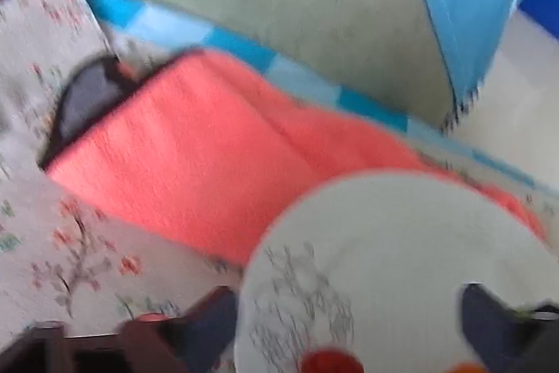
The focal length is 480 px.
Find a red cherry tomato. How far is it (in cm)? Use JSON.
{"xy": [326, 370], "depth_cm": 17.7}
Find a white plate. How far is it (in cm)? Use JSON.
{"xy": [366, 266], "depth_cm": 23.2}
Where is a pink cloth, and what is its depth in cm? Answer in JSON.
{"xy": [198, 159], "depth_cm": 22.3}
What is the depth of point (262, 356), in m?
0.177
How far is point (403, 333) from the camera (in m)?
0.220
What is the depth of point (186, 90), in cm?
23.6
